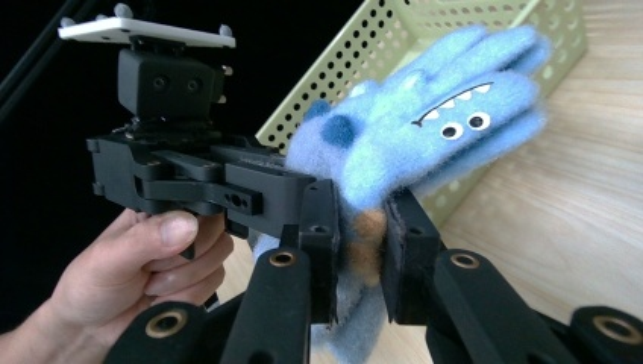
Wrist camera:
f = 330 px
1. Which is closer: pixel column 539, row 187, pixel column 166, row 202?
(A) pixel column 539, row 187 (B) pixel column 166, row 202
B
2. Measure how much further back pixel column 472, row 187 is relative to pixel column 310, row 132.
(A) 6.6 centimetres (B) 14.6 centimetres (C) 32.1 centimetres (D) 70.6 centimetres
B
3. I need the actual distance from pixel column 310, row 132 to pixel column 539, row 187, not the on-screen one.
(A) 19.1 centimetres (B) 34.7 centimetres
A
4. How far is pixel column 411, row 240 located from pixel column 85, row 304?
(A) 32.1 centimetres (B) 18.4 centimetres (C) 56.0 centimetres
B
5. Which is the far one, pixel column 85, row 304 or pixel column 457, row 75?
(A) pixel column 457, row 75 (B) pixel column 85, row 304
B
